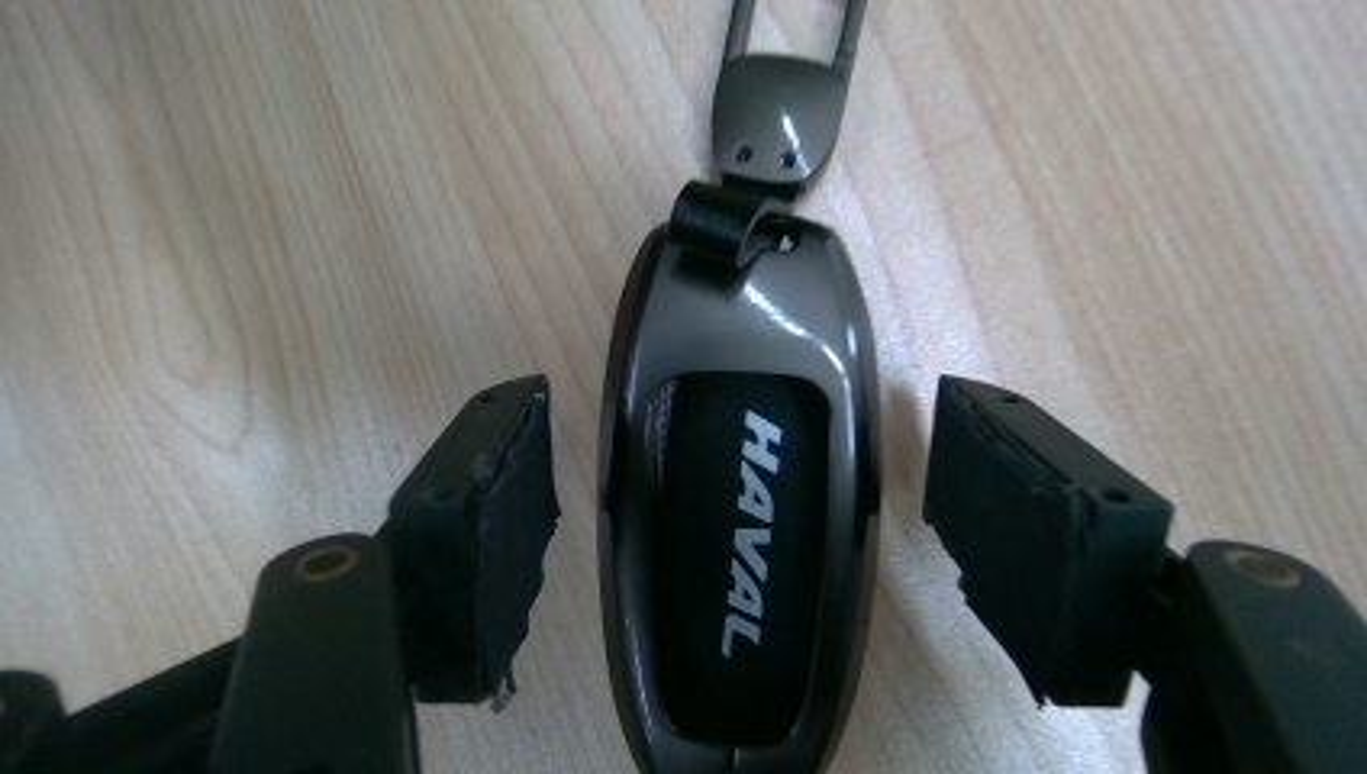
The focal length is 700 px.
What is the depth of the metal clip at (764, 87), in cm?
11.1
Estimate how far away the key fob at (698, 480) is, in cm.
8.6
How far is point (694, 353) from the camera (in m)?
0.083
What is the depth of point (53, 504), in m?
0.125
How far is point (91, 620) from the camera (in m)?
0.123
